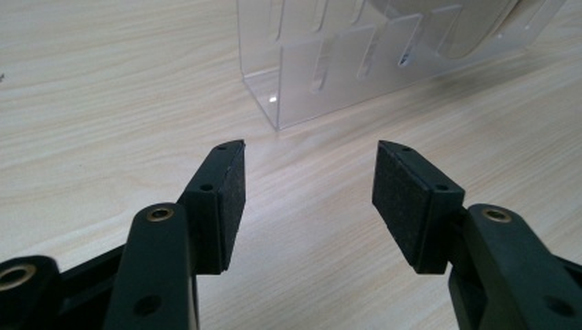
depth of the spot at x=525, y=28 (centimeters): 28
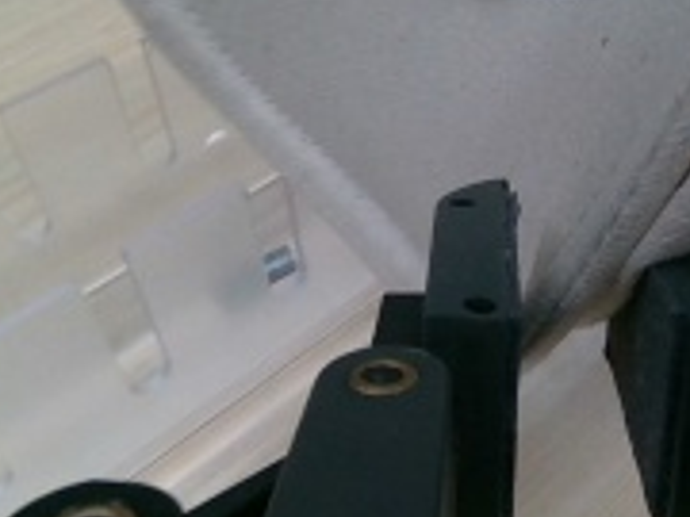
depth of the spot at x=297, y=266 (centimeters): 23
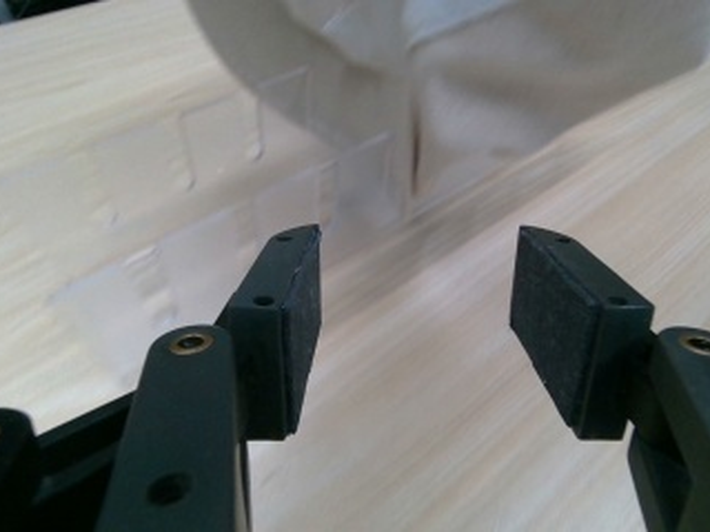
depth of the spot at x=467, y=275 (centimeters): 25
